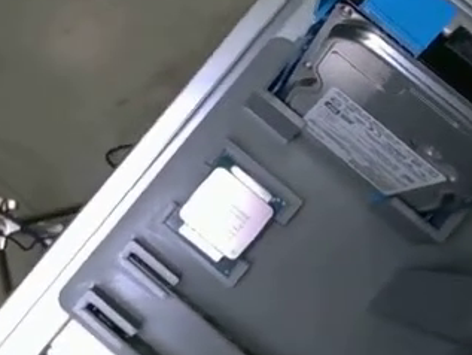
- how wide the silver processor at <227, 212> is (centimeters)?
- ~4.3 cm
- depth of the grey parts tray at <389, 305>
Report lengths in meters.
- ~0.318 m
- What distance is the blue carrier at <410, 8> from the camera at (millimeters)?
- ~192 mm
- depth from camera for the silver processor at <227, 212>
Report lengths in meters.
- ~0.330 m
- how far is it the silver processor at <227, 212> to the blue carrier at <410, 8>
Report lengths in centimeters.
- ~16.0 cm
